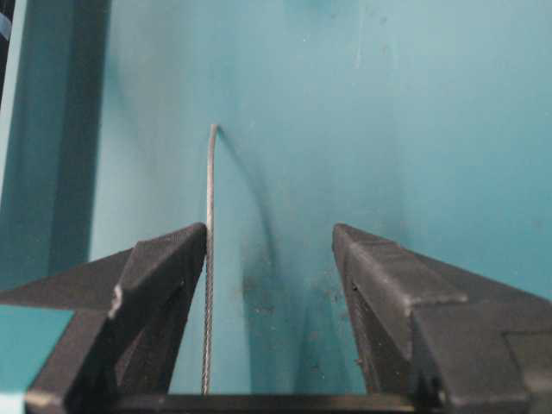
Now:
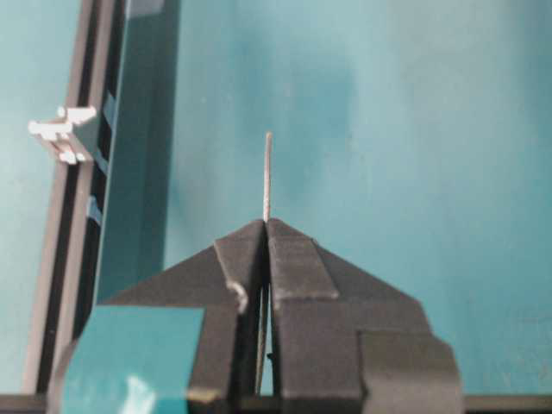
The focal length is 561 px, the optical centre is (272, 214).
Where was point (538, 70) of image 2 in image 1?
out of view
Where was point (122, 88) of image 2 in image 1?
out of view
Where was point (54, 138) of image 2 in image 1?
out of view
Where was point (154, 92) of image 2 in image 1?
out of view
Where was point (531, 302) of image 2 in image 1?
out of view
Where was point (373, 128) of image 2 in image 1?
out of view
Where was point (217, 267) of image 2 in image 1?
on the gripper
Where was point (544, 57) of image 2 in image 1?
out of view
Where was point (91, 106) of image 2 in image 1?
out of view
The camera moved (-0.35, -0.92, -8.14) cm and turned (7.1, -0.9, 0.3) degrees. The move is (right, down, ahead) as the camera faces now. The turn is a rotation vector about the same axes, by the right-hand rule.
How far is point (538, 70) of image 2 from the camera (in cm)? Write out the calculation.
In image 1: out of view, so can't triangulate
Depth by eye: about 31.8 cm
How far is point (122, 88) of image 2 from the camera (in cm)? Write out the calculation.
In image 1: out of view, so can't triangulate
Depth by eye: about 32.8 cm
